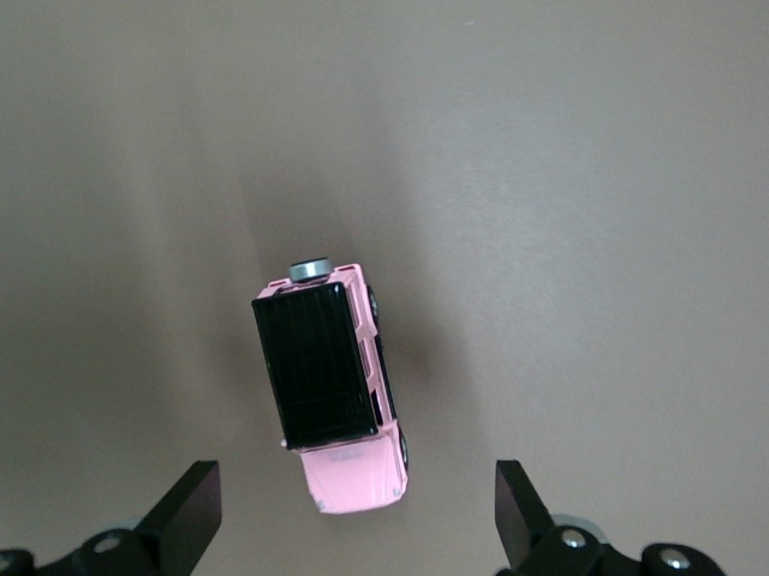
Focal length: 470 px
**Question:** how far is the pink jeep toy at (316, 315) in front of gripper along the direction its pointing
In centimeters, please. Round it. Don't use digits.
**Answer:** five centimetres

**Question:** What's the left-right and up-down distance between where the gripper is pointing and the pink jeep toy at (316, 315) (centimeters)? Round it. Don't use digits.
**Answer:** left: two centimetres and up: five centimetres

